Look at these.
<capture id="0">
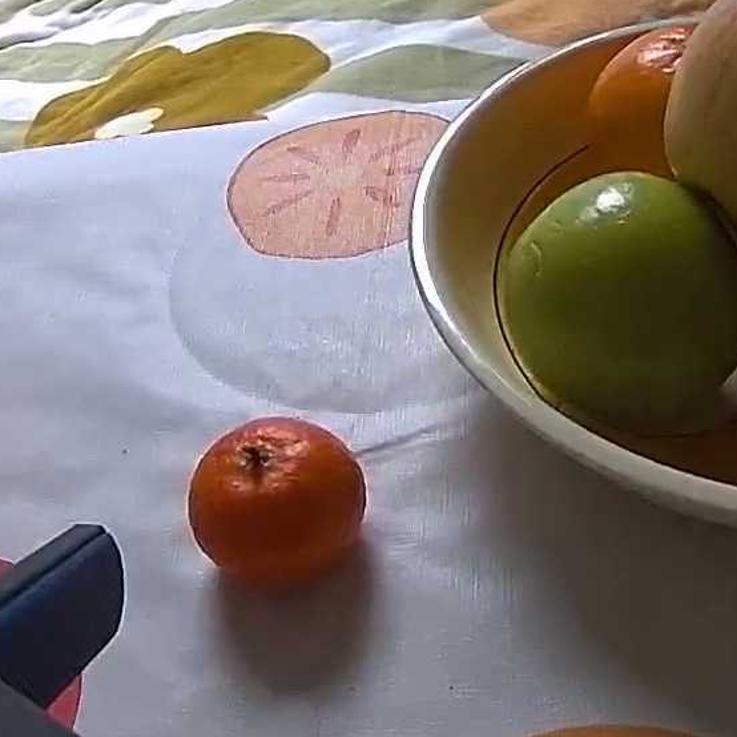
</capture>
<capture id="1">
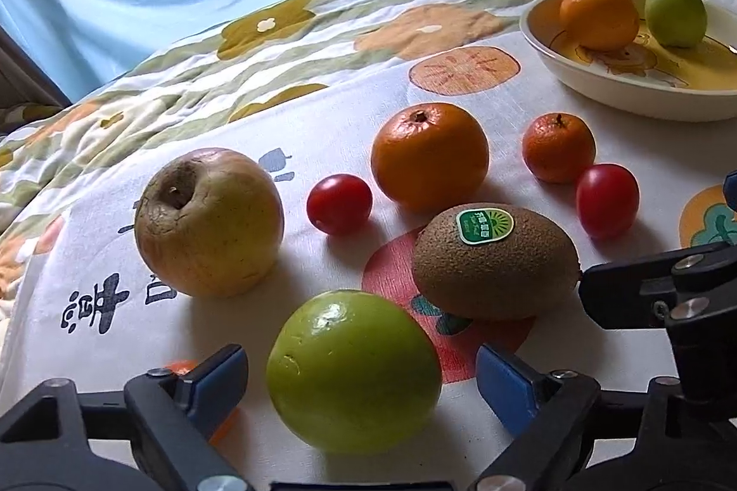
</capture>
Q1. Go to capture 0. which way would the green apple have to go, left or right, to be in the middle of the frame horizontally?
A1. Left

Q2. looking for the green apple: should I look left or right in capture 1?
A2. Right

